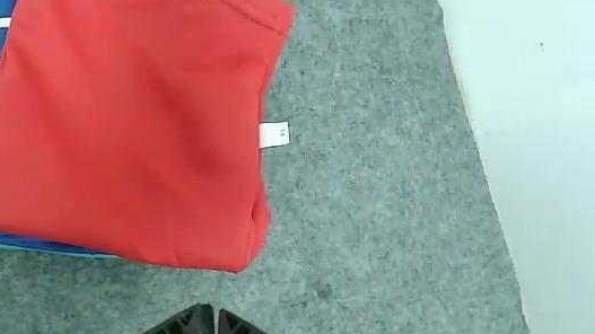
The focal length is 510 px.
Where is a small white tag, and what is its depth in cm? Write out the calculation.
Pixel: (274, 137)
Endpoints: (259, 136), (290, 134)
Size in the image = sqrt((290 - 259)^2 + (136 - 134)^2) = 31 px
Actual size ≈ 1.6 cm
Distance = focal length * actual size / size in the image = 510 * 1.6 / 31 = 26.3 cm
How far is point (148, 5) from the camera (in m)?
0.259
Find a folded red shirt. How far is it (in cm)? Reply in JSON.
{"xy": [124, 113], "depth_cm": 25.5}
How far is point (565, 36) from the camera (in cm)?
39.0
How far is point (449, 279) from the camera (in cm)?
43.6
